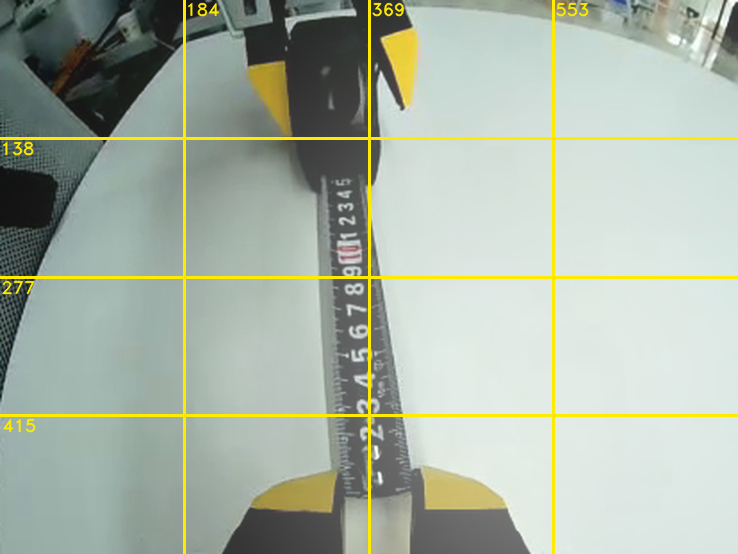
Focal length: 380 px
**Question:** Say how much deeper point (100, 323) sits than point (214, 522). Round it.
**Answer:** about 0.05 meters

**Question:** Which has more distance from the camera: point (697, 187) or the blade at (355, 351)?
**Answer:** point (697, 187)

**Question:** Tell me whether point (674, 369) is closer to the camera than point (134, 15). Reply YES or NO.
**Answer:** YES

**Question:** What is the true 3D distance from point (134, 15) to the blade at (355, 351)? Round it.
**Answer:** about 1.21 meters

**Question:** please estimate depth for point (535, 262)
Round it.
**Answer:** about 0.17 meters

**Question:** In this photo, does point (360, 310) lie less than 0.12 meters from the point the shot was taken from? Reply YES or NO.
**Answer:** NO

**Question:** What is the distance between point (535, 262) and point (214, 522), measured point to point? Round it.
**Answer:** about 0.18 meters

